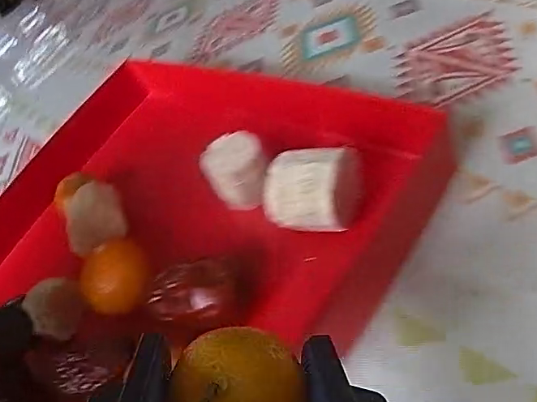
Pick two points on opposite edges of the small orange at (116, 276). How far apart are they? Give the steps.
Real size ≈ 3.6 cm
Opposite edges: (89, 304), (143, 250)
Apparent size = √((143 − 89)² + (304 − 250)²) = 76 px
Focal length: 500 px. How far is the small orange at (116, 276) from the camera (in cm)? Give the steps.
Distance = focal length × real size / apparent size = 500 × 3.6 / 76 = 23.7 cm
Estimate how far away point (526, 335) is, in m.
0.15
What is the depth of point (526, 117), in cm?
20.4
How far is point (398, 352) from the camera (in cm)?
17.1
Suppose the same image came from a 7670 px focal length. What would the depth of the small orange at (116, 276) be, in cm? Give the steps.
Distance = focal length × real size / apparent size = 7670 × 3.6 / 76 = 363.3 cm
